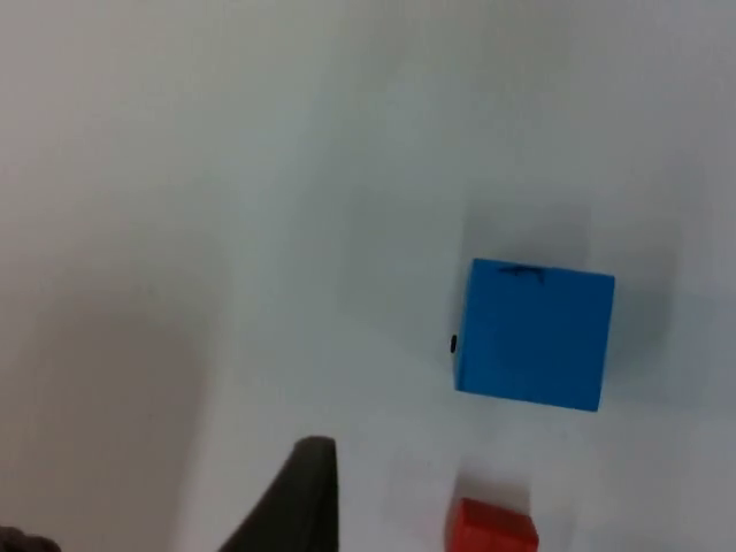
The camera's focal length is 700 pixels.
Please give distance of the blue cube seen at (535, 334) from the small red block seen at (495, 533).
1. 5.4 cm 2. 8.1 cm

2.

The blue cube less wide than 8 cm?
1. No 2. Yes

2.

